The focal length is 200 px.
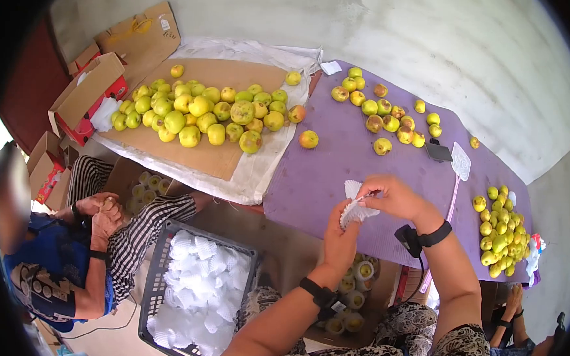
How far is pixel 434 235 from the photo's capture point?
0.857 ft

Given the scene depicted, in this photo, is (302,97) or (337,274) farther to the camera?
(302,97)

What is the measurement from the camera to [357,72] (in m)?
0.770

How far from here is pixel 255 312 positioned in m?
0.349

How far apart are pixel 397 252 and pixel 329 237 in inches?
10.08

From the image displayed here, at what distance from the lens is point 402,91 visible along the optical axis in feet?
2.595

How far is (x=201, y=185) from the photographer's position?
0.516 meters

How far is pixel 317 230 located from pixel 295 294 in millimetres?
199

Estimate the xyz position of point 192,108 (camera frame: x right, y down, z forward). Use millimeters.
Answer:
(-277, -210, 530)

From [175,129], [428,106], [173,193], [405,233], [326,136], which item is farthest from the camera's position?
[428,106]

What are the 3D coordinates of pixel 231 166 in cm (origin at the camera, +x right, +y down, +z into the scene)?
(-15.4, -3.5, 56.2)

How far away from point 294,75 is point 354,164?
1.385ft

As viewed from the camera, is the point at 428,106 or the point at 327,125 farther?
the point at 428,106

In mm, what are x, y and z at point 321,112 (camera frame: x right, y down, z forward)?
(126, -233, 672)

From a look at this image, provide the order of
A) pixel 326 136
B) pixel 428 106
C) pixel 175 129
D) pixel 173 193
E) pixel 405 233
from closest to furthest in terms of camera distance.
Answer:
pixel 405 233, pixel 175 129, pixel 326 136, pixel 173 193, pixel 428 106

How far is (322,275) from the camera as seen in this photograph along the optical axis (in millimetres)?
327

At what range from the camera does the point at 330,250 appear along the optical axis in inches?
13.86

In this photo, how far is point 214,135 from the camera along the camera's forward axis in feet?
1.804

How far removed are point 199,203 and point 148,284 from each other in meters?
0.377

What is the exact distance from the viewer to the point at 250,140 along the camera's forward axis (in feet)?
1.823

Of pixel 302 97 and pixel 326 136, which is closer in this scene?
pixel 326 136

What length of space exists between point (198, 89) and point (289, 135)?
1.238 ft

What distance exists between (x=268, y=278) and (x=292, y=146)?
530mm
